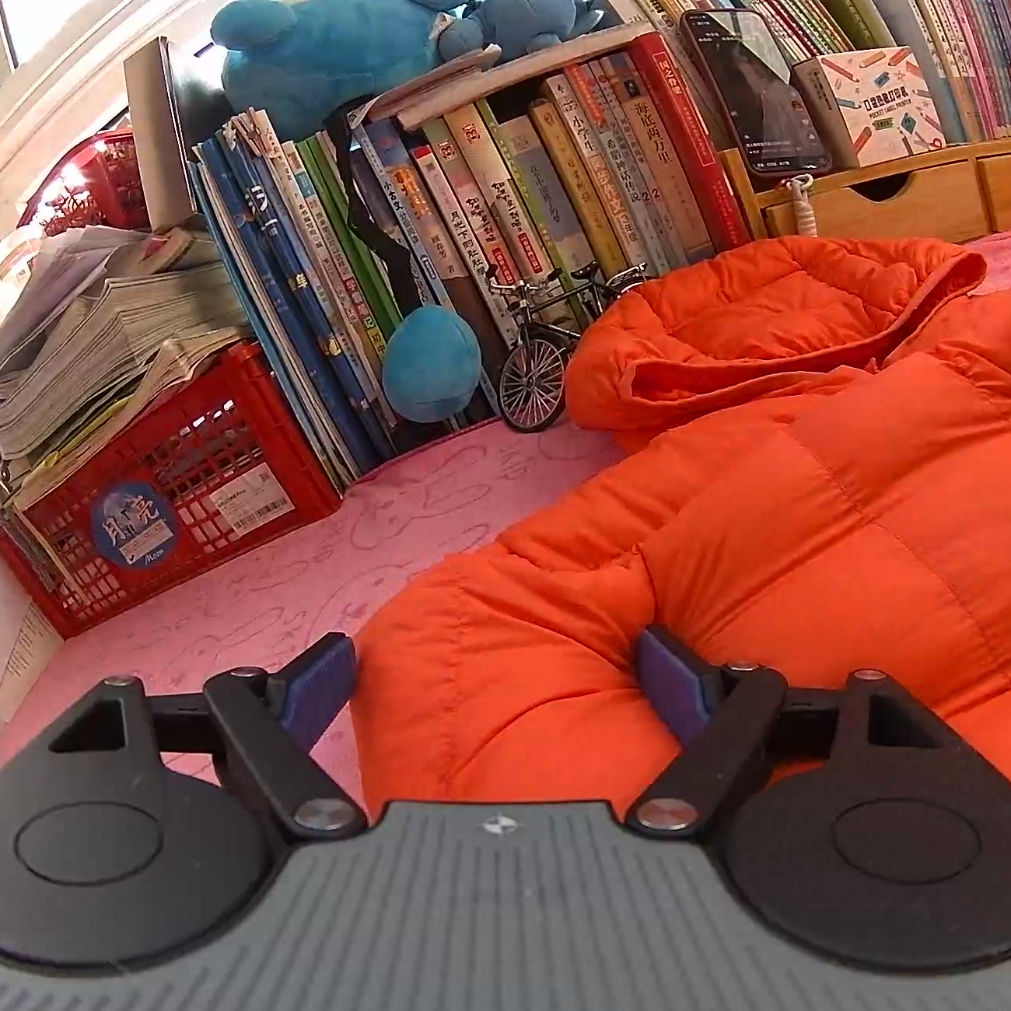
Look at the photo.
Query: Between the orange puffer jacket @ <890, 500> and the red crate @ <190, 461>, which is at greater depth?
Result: the red crate
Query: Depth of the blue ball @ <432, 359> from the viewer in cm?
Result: 36.1 cm
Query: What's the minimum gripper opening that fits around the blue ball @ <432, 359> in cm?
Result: 6.4 cm
